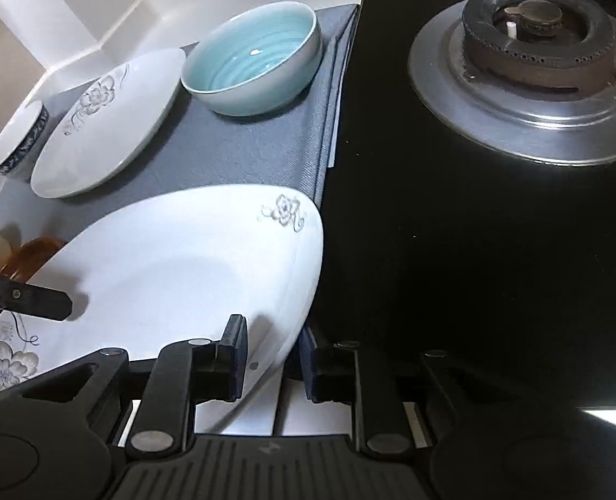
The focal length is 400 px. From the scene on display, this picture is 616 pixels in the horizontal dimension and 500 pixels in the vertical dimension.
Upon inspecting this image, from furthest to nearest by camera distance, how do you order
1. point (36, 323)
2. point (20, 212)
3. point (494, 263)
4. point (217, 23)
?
1. point (217, 23)
2. point (20, 212)
3. point (36, 323)
4. point (494, 263)

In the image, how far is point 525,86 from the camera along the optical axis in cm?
20.2

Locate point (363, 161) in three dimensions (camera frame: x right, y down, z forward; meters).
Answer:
(0.034, -0.053, 0.238)

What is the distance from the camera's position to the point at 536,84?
0.196 meters

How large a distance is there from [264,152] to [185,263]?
10.6cm

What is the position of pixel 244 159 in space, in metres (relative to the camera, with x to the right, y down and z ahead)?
(-0.046, -0.065, 0.283)

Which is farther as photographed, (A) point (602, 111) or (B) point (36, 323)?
(B) point (36, 323)

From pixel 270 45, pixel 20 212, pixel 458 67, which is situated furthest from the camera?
pixel 20 212

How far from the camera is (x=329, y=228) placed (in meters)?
0.223

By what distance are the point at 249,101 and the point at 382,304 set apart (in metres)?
0.172

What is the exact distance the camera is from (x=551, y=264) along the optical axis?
16.6 centimetres

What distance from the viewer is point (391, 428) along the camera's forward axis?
0.064 meters

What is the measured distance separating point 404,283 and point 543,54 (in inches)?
6.07

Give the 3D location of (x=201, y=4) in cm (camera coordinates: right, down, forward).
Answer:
(-15.1, -36.3, 50.2)

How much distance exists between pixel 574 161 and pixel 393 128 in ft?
0.375

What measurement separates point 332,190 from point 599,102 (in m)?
0.178

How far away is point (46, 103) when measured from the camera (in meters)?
0.507

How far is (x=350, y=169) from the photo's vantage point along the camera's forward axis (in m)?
0.238

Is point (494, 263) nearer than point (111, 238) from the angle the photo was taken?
Yes

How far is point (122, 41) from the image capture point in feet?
1.592

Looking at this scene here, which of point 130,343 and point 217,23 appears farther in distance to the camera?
point 217,23

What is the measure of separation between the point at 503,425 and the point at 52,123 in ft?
1.956

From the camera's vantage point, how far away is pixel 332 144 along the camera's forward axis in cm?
25.6
